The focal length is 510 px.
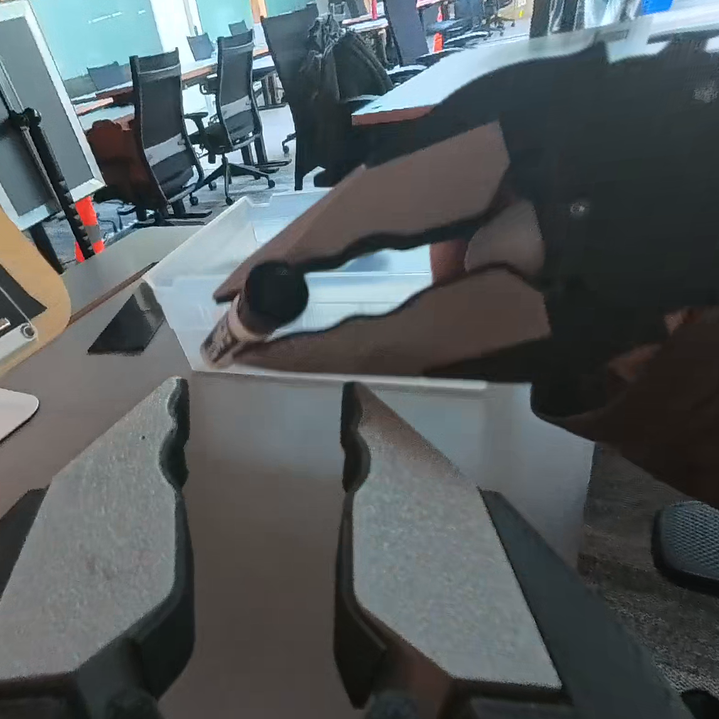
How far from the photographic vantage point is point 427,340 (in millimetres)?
169

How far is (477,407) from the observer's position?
1.299ft

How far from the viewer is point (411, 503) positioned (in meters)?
0.090

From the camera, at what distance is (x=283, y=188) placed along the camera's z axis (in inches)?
163.28

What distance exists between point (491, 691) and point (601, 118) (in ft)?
0.522

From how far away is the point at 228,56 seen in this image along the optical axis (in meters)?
3.504

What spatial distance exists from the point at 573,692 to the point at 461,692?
0.013m

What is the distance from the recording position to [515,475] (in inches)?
13.15

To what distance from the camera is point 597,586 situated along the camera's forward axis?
3.544ft

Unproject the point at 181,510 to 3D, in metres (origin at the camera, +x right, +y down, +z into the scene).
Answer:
(-0.032, 0.027, 0.084)

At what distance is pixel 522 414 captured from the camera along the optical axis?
1.267 ft

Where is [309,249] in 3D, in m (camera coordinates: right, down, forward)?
(-0.018, -0.034, 0.167)

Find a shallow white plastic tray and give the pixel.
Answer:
(245, 237)

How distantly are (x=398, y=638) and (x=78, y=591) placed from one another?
1.80 inches
